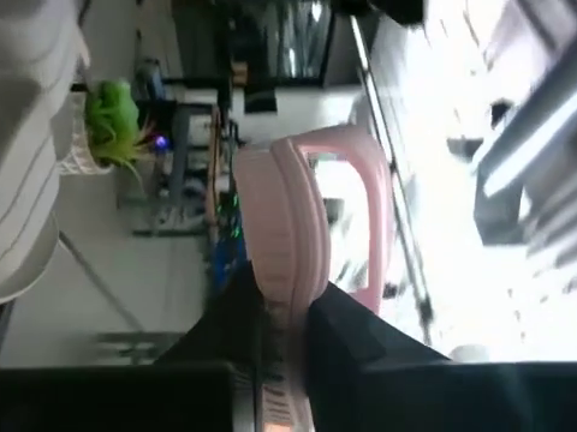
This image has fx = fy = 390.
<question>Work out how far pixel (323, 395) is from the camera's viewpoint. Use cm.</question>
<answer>7.8 centimetres.</answer>
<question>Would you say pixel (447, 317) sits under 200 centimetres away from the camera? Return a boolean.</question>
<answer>false</answer>
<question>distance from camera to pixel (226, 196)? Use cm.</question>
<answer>Somewhere near 374.8 centimetres.</answer>
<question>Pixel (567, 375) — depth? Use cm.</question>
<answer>I'd estimate 4.0 centimetres.</answer>
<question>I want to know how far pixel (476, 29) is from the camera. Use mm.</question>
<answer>The depth is 3213 millimetres.</answer>
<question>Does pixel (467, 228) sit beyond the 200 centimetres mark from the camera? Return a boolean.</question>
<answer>true</answer>
